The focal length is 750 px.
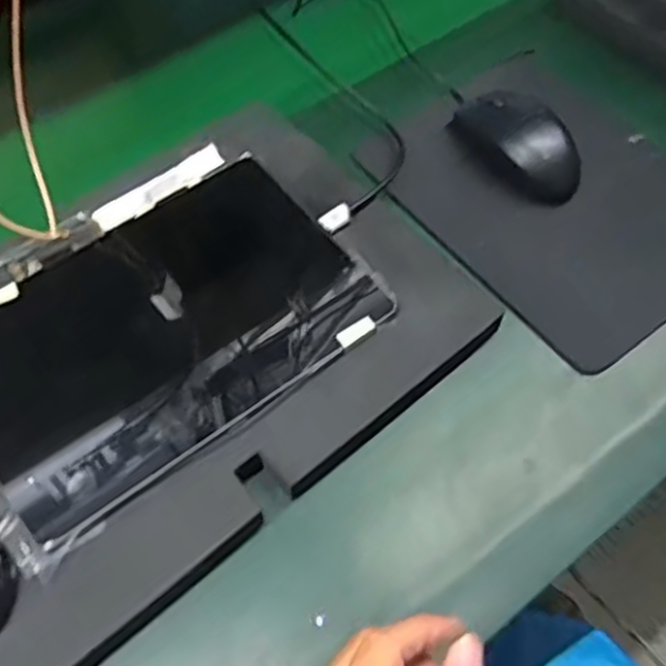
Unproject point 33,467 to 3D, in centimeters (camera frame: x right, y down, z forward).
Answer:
(-32.5, 14.6, 81.1)

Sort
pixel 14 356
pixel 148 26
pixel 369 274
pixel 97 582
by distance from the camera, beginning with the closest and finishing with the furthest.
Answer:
pixel 97 582, pixel 369 274, pixel 14 356, pixel 148 26

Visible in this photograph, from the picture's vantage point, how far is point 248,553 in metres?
0.435

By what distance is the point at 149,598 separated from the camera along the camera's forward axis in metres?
0.410

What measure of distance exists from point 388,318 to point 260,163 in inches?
6.13

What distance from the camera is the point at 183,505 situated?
0.423 meters

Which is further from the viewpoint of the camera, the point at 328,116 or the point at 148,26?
the point at 148,26

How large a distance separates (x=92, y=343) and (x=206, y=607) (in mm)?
456

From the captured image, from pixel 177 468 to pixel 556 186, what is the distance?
0.343m

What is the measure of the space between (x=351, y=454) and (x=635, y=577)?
0.677 m

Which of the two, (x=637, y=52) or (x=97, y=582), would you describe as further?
(x=637, y=52)

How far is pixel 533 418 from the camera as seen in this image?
0.482 meters

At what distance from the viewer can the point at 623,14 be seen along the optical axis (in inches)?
25.94

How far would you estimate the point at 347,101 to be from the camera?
605mm

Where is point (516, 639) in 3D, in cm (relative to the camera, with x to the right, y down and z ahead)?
(15.7, 26.4, 64.7)

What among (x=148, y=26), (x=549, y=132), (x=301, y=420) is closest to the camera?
(x=301, y=420)

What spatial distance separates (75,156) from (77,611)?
0.716 m

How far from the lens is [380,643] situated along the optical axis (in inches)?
12.59

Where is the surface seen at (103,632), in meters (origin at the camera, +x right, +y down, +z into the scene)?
(-0.123, 0.160, 0.398)

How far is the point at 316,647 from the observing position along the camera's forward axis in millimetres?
414

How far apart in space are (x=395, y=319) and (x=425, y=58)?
0.888 ft

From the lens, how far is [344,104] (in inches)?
23.81

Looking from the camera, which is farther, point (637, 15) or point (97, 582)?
point (637, 15)
